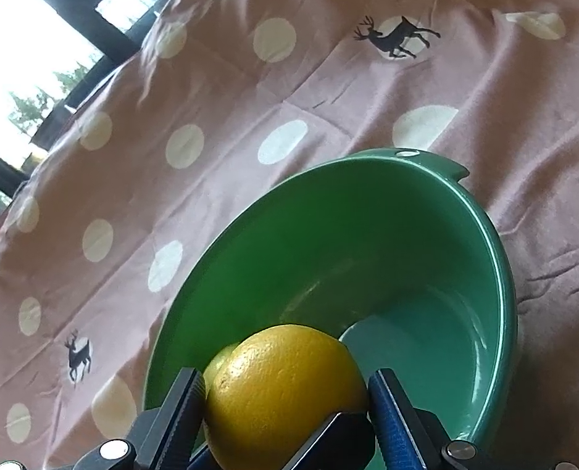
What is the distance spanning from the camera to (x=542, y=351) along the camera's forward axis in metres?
0.149

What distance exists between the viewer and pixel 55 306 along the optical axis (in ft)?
1.750

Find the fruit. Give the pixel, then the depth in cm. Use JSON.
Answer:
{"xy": [283, 398], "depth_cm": 9.8}

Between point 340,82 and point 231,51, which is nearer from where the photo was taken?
point 340,82

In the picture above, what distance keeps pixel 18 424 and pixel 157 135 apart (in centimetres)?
52.4

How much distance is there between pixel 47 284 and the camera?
551mm

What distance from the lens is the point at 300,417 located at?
0.095 m

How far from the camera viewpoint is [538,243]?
7.26 inches

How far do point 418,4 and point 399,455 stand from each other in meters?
0.480

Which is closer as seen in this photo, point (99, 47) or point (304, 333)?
point (304, 333)

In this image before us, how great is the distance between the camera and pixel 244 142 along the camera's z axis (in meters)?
0.472

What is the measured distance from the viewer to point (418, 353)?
0.189m

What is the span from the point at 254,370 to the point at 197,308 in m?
0.145

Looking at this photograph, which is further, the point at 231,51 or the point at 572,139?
the point at 231,51

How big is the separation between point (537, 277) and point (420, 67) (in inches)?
10.73

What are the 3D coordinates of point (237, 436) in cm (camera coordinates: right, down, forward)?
(-1.5, 5.7, 9.6)

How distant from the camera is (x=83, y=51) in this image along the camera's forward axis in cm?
104.5

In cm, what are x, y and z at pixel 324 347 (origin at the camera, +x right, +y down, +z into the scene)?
(1.1, 3.4, 11.1)
